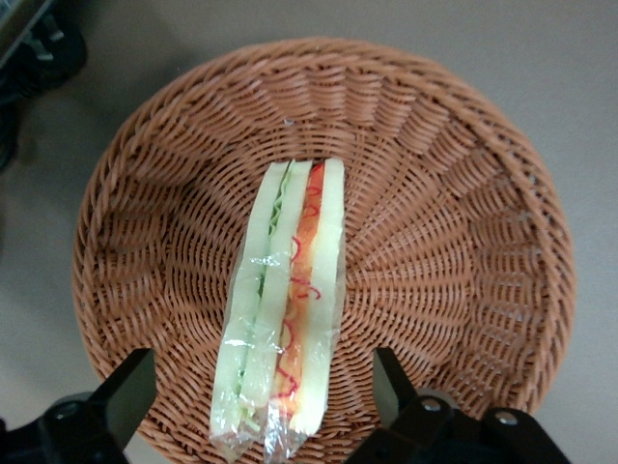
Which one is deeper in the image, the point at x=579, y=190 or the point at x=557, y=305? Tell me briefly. It's the point at x=579, y=190.
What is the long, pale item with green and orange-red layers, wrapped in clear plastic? It appears to be a packaged sandwich, possibly a toy one.
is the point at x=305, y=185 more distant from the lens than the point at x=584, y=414 No
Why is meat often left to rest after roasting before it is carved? Resting lets the juices settle back through the meat, so less runs out when it is cut.
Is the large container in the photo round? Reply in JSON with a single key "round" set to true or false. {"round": true}
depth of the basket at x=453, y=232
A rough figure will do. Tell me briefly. I'd estimate 10 in.
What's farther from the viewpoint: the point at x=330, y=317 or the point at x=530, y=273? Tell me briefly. That's the point at x=530, y=273.
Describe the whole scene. A round, brown woven basket sits on a plain grey surface, seen from above, with a layered food item in clear wrapping lying inside it. Two black gripper fingers reach in from the bottom of the view. Part of some dark equipment shows in the upper left corner.
